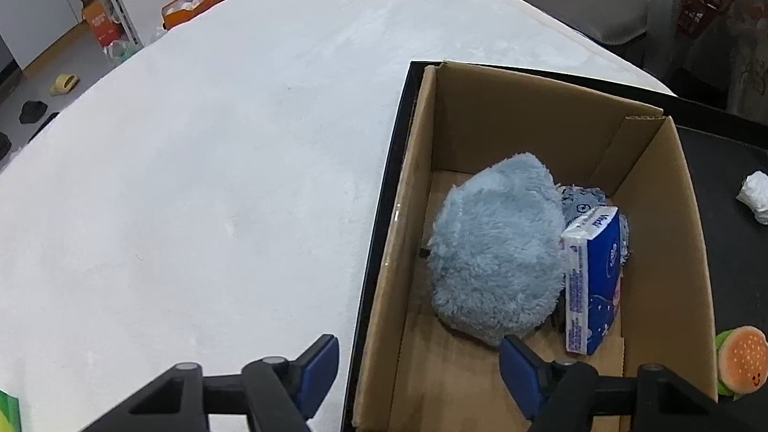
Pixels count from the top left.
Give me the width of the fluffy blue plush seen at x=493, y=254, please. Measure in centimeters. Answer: Close to 6.9 cm.
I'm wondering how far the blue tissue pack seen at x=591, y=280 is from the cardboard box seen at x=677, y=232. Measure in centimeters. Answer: Straight line: 5.9 cm.
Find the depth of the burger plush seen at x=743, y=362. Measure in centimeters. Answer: Around 19.8 cm.
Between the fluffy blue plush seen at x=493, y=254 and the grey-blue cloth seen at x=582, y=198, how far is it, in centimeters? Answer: The distance is about 11.8 cm.
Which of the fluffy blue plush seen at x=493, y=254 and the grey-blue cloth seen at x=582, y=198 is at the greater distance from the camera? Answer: The grey-blue cloth, by depth.
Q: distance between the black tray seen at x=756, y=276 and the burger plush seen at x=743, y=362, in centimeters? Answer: I'd say 10.4 cm.
